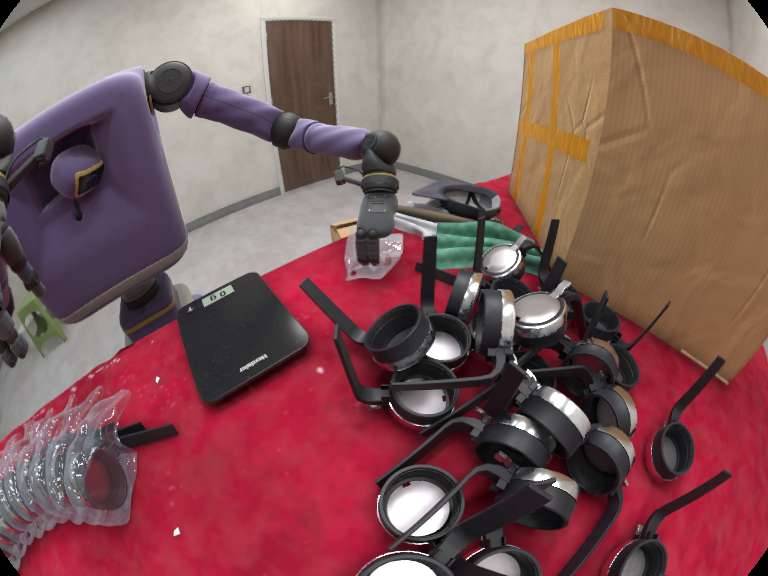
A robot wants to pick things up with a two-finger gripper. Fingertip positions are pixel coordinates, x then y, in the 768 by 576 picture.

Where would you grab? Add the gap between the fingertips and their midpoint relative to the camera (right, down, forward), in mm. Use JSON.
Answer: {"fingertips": [[654, 427], [673, 484]], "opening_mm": 90, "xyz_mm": [358, 214, 177]}

